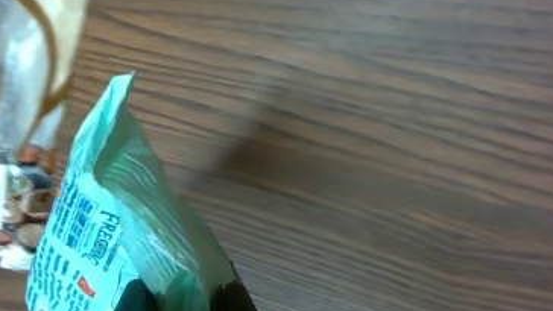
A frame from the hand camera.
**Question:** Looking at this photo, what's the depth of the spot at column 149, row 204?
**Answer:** 9.8 cm

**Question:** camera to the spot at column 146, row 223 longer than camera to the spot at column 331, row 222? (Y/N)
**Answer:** N

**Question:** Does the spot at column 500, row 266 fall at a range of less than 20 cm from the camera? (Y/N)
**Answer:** N

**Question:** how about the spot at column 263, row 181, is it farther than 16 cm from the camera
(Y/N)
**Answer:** Y

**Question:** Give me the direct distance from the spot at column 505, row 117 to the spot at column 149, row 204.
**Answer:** 18.6 cm

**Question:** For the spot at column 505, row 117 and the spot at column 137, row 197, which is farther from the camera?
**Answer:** the spot at column 505, row 117

